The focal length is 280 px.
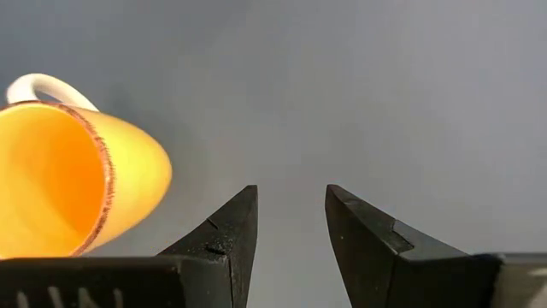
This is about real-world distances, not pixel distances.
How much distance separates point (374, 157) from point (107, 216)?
0.637ft

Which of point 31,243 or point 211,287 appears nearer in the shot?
point 211,287

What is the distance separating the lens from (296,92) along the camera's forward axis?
0.237m

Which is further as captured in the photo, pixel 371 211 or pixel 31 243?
pixel 31 243

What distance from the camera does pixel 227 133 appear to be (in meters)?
0.241

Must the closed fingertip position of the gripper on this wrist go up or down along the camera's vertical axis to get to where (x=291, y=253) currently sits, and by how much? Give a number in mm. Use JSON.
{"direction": "down", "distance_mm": 65}

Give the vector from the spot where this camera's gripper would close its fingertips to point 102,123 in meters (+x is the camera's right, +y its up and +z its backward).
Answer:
(-0.106, 0.036, -0.043)

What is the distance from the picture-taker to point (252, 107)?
24.0cm

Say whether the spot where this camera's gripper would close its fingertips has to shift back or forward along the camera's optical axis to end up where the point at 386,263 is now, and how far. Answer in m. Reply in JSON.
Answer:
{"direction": "back", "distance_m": 0.044}

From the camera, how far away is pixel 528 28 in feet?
0.730

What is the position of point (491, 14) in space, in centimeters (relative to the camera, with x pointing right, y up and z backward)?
(17.8, 11.5, -22.5)

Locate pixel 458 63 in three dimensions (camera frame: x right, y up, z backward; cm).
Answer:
(15.2, 7.6, -22.7)

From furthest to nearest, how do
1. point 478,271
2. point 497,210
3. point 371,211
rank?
point 497,210
point 371,211
point 478,271

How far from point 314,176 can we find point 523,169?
0.168 m

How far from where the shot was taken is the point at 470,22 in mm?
227

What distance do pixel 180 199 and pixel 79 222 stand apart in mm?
75

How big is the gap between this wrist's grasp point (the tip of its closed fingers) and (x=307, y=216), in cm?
13.1

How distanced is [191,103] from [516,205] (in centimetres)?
28.4

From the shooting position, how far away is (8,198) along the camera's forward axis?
0.159 metres

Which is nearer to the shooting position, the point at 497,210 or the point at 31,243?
the point at 31,243

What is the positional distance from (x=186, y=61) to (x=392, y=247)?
236 millimetres

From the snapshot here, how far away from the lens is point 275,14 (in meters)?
0.241

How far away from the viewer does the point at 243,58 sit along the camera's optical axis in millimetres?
242

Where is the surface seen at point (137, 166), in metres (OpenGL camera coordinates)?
(-0.082, -0.007, -0.165)

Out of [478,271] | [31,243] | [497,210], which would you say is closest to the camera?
[478,271]

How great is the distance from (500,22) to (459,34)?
33mm

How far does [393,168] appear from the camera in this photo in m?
0.230
